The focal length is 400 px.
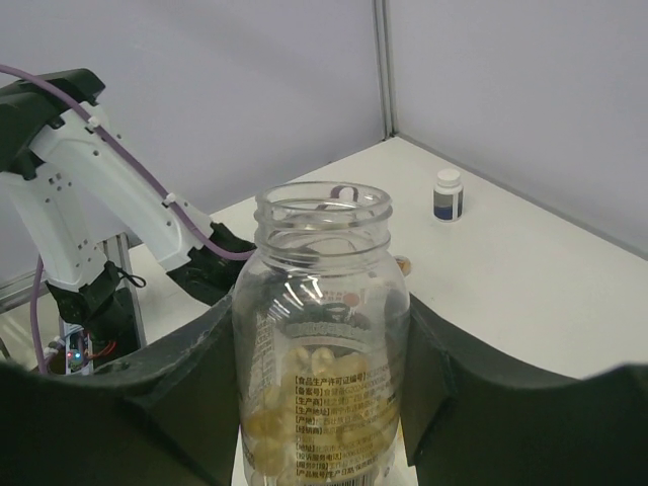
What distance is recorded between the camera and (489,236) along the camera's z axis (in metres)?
0.668

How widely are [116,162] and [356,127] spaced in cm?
76.3

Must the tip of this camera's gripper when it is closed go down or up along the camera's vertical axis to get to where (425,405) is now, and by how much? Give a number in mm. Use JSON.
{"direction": "down", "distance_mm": 21}

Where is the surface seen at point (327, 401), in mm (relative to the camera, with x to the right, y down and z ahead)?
(0, 38, 95)

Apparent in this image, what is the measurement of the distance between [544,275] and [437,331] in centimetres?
56.8

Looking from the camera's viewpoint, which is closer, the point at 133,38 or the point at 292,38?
the point at 133,38

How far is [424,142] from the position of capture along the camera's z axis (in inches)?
38.14

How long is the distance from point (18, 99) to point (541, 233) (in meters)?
0.702

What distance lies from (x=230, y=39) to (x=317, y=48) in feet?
0.655

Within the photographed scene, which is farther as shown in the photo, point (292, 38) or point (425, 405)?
point (292, 38)

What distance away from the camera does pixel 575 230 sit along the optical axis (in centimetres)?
64.1

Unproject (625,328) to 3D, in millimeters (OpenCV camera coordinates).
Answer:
(379, 105, 493)

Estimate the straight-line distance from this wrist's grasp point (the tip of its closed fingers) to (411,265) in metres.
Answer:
0.520

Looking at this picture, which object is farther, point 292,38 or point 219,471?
point 292,38

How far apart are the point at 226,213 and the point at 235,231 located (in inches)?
3.22

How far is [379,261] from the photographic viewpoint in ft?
0.333

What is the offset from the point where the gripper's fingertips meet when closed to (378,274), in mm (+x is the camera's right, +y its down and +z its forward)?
(15, -10, -49)

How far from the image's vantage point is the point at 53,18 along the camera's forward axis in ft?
2.125

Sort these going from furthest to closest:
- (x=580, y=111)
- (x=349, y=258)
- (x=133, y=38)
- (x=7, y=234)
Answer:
(x=7, y=234), (x=133, y=38), (x=580, y=111), (x=349, y=258)

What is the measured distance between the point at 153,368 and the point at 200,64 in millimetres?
848

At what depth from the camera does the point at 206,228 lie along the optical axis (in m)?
0.439

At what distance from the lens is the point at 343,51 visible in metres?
0.920

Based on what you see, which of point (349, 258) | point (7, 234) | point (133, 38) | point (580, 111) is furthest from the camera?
point (7, 234)

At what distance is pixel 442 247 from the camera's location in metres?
0.668

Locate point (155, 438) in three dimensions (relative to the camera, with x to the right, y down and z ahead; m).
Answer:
(-0.027, 0.031, 0.062)

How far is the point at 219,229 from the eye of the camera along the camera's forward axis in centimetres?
45.3

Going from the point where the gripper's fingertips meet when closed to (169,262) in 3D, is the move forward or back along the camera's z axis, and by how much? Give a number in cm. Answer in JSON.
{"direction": "forward", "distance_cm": 27.3}
